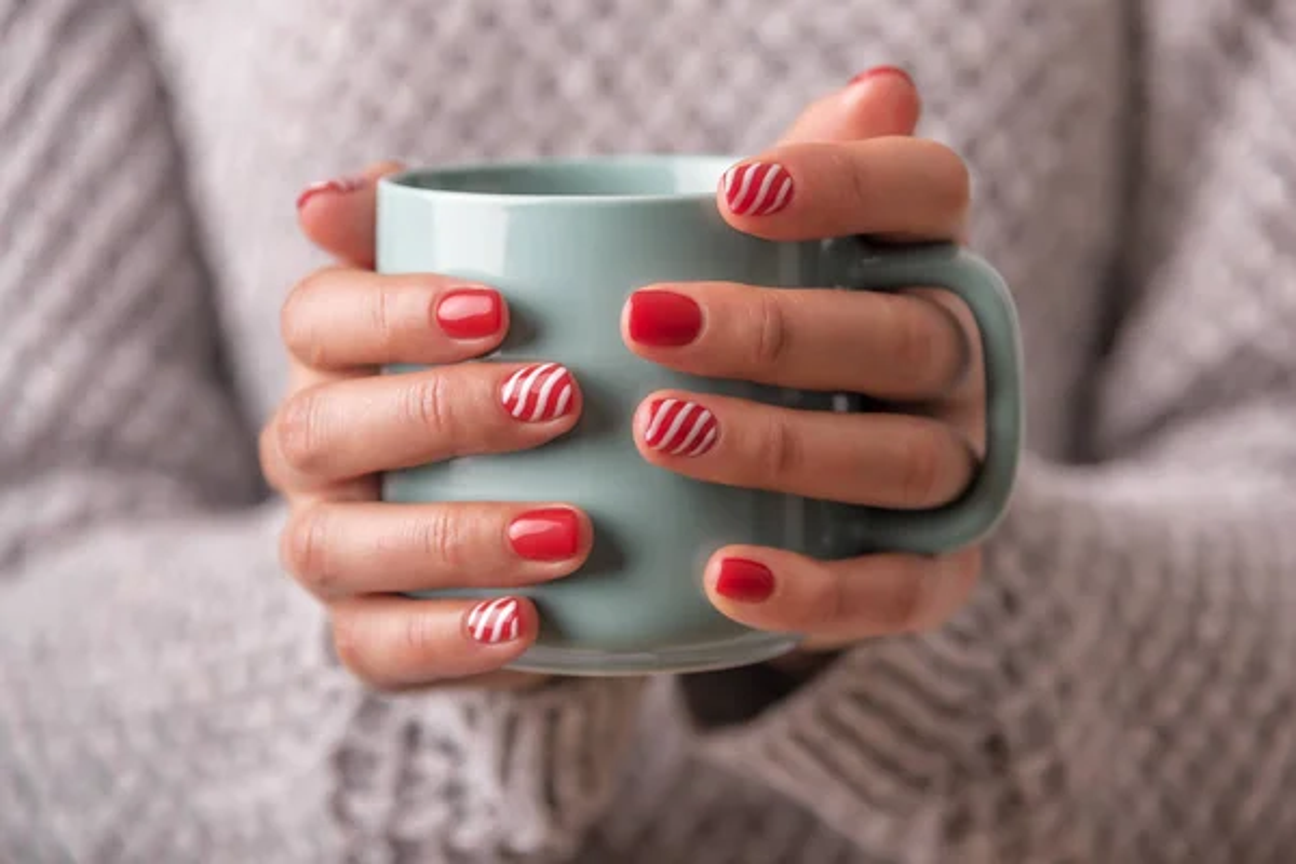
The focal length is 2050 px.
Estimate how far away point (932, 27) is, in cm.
57.5
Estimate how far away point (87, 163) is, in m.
0.584
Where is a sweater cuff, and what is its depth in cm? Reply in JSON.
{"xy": [895, 720], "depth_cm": 48.1}
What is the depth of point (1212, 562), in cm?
52.5
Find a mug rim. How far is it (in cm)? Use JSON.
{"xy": [560, 163], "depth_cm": 42.1}
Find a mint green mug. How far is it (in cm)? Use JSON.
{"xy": [599, 463], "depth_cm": 35.6}
